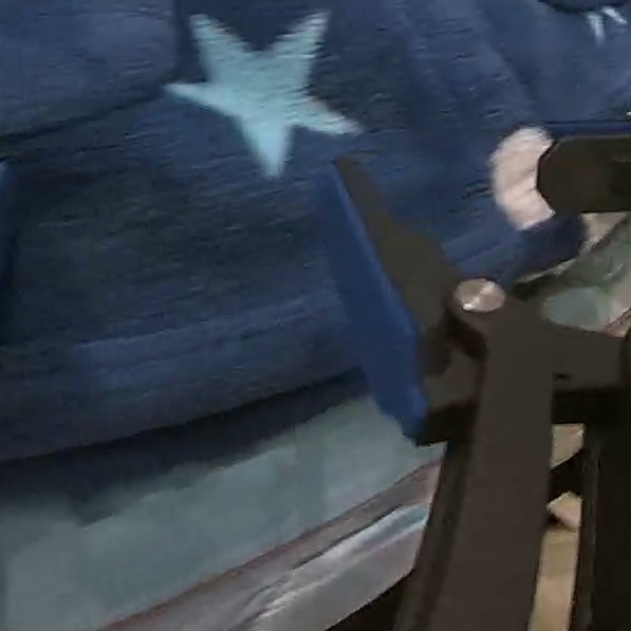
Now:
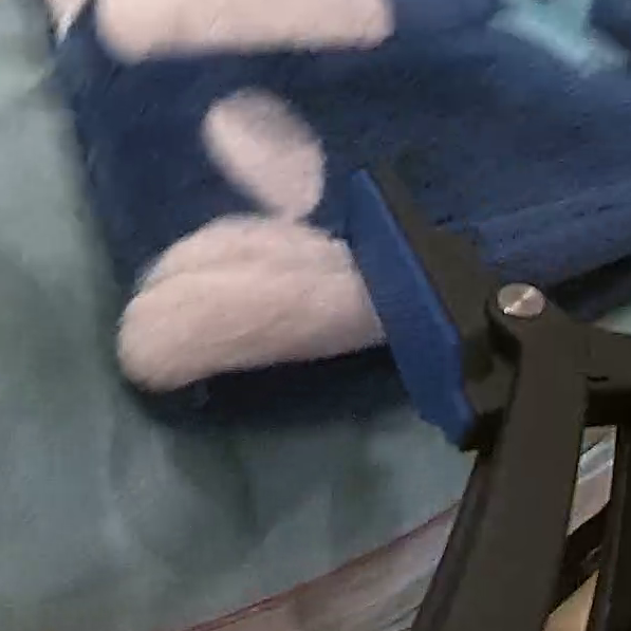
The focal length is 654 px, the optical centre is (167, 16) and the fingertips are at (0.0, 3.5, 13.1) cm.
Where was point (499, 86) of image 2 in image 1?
[152, 181]
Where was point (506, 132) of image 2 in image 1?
[157, 237]
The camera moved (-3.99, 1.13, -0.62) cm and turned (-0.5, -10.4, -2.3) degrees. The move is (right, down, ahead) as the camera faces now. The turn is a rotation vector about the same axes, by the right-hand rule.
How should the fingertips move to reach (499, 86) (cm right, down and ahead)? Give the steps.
In image 1: (152, 181)
Lens distortion: too large to triangulate
Depth by eye ≈ 12.2 cm
Right of the camera ≈ 6.9 cm
Down from the camera ≈ 1.4 cm
Offset = (right, down, depth) - fingertips = (6.9, 1.4, 12.2) - (0.0, 3.5, 13.1) = (6.9, -2.1, -0.9) cm
Would the fingertips close on that exact spot? no
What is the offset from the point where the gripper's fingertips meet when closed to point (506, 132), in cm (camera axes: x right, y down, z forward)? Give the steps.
In image 1: (157, 237)
Lens distortion: too large to triangulate
Depth by eye ≈ 11.6 cm
Right of the camera ≈ 6.8 cm
Down from the camera ≈ 2.3 cm
Offset = (right, down, depth) - fingertips = (6.8, 2.3, 11.6) - (0.0, 3.5, 13.1) = (6.8, -1.2, -1.5) cm
Would the fingertips close on that exact spot? no
